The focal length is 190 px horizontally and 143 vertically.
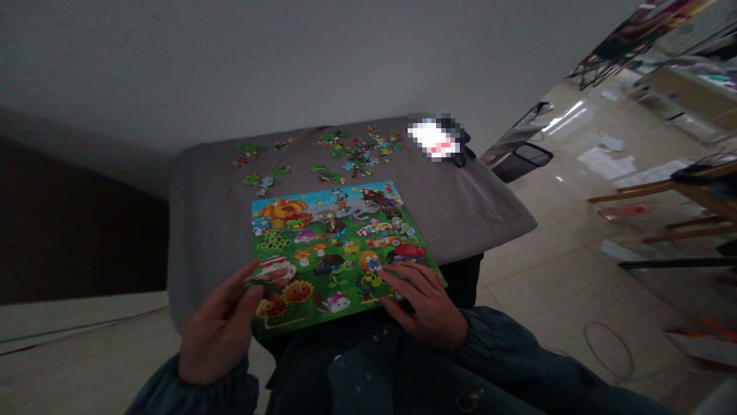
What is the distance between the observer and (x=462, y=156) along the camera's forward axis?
47.6 centimetres

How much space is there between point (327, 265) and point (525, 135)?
65.07 inches

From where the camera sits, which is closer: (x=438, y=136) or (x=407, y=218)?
(x=407, y=218)

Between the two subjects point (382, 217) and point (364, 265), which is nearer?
point (364, 265)

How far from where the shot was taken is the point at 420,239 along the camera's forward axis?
13.84 inches

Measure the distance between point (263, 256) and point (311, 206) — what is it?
0.475 ft

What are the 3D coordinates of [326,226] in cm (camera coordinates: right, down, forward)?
(-8.2, 4.9, 36.4)

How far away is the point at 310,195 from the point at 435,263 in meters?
0.302

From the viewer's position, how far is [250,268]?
0.209m

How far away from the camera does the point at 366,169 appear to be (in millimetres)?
445

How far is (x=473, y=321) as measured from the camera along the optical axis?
23.7 centimetres

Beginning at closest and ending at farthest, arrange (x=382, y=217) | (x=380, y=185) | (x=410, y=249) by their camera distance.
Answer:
(x=410, y=249) < (x=382, y=217) < (x=380, y=185)

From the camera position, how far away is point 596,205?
1409mm

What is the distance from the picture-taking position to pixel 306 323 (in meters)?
0.274

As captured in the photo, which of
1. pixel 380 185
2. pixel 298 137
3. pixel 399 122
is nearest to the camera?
pixel 380 185

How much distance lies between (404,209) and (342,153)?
0.800ft

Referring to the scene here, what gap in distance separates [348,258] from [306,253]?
0.077 metres

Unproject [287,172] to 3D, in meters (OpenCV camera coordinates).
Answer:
(-0.181, -0.104, 0.420)

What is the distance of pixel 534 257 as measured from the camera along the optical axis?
3.584ft

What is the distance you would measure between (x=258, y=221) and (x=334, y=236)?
0.150m

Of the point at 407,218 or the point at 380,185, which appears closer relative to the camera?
the point at 407,218

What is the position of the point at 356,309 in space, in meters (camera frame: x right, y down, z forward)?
(-0.018, 0.208, 0.283)

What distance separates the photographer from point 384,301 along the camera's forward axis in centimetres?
25.3
